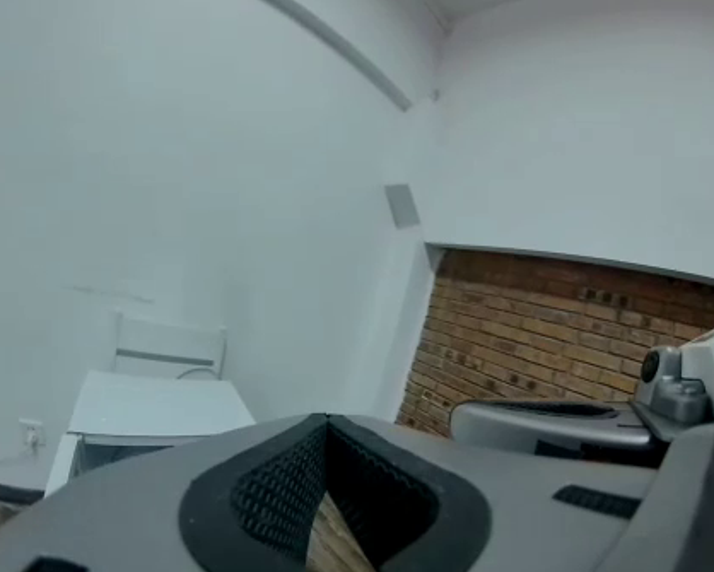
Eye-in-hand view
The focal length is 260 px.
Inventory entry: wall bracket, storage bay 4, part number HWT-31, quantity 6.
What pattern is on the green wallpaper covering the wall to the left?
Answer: None; that wall is plain and whitish.
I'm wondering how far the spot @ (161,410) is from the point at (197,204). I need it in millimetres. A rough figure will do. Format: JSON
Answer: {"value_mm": 596}
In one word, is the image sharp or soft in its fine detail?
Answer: Soft
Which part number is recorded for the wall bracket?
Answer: HWT-31
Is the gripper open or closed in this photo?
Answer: The gripper's fingertips appear to be closed together.
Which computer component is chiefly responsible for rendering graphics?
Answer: The graphics processing unit (GPU)
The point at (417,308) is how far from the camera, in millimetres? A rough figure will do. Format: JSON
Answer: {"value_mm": 1307}
